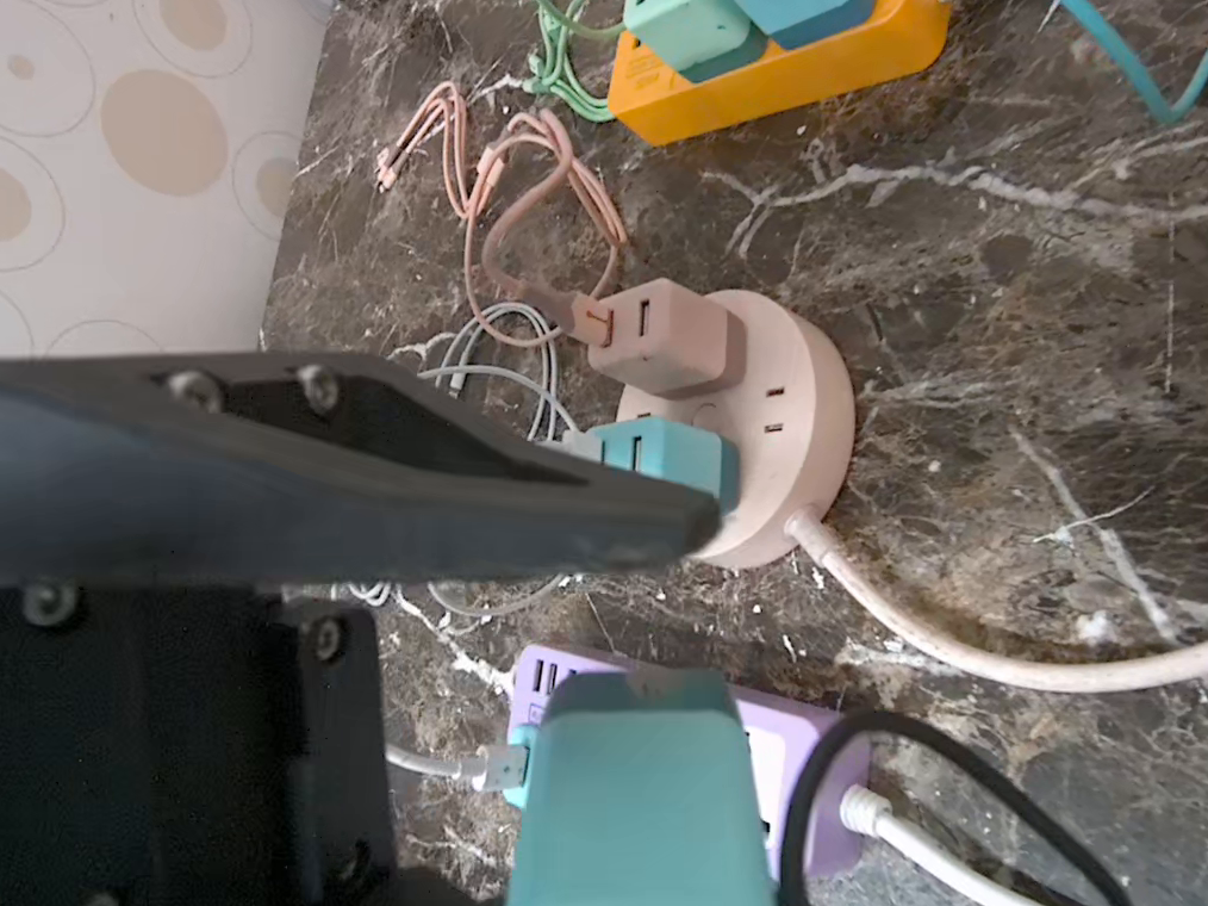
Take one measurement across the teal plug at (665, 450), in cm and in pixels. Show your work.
True size ≈ 5.1 cm
Endpoints: (605, 426), (738, 480)
Size in pixels = √((738 − 605)² + (480 − 426)²) = 144 px
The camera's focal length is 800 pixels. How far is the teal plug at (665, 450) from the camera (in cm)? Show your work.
Depth = focal length × true size ÷ size in pixels = 800 × 5.1 ÷ 144 = 28.3 cm
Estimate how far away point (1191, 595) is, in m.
0.217
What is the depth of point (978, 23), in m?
0.293
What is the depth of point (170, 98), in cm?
75.5
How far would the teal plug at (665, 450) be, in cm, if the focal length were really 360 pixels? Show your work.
Depth = focal length × true size ÷ size in pixels = 360 × 5.1 ÷ 144 = 12.7 cm
